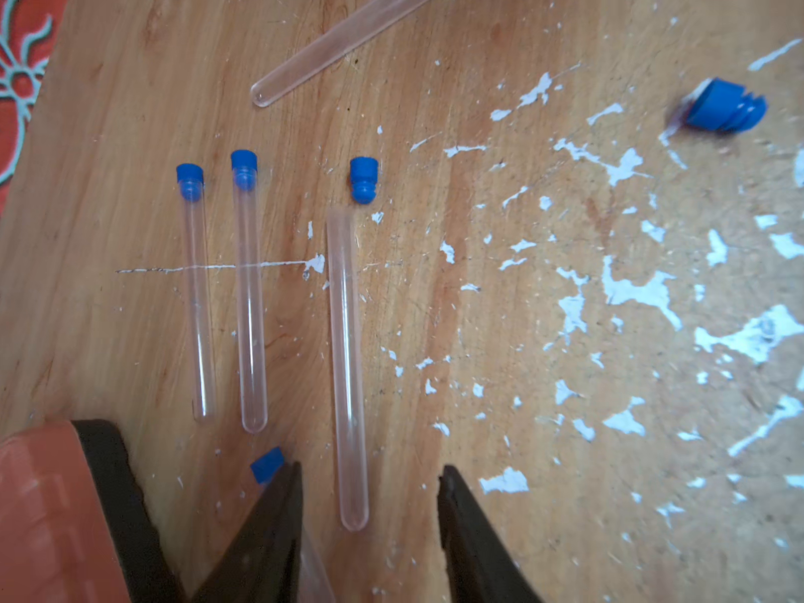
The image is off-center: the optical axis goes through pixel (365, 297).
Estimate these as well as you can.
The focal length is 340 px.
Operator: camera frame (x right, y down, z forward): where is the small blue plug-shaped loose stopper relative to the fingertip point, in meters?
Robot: (-0.006, -0.108, 0.089)
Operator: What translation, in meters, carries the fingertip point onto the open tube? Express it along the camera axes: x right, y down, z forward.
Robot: (-0.015, -0.013, 0.085)
